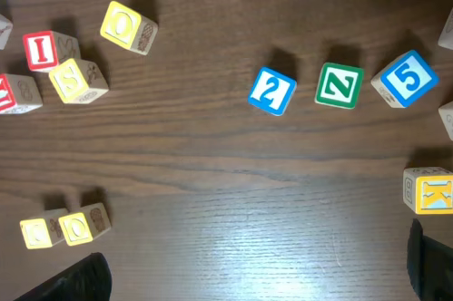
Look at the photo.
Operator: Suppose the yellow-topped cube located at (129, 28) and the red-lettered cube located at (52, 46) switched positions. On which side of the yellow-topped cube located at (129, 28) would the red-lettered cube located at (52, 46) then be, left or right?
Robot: right
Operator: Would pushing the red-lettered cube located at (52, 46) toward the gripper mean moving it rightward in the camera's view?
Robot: yes
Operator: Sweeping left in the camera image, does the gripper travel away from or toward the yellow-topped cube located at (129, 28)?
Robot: toward
